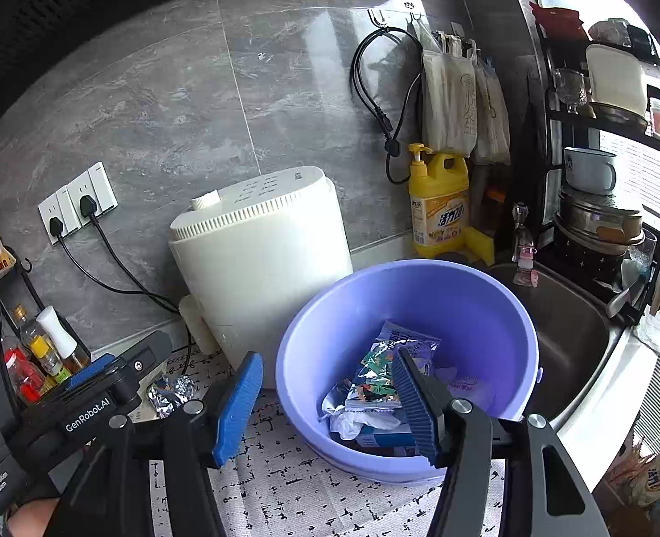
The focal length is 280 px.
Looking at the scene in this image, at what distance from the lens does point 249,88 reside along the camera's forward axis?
372 millimetres

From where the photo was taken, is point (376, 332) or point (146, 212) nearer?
point (376, 332)

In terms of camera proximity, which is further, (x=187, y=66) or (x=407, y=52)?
(x=407, y=52)

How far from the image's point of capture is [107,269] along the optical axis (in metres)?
0.390

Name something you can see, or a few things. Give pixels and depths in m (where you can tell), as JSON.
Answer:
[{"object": "purple plastic basin", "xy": [495, 307], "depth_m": 0.197}, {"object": "dish rack", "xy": [620, 127]}, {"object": "yellow detergent bottle", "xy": [440, 204], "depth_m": 0.501}, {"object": "shiny snack wrapper", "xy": [382, 374], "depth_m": 0.232}, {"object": "sink", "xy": [571, 334]}]

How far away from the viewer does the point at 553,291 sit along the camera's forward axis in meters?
0.424

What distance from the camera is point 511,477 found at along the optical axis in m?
0.049

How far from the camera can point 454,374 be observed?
26.5 cm

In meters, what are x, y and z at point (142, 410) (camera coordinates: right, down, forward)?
(-0.296, 0.219, 0.313)

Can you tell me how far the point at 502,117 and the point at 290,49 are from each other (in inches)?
17.79

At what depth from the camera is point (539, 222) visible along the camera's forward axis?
0.464 meters

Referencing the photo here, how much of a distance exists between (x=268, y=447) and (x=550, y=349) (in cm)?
57.2

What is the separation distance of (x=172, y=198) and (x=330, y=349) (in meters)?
0.362

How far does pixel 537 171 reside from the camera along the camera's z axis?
45.3 cm

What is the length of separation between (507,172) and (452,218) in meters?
0.204

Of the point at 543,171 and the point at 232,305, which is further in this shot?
the point at 543,171

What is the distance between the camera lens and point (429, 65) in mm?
394

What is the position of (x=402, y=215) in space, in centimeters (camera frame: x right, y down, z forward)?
(15.7, -11.6, 57.4)
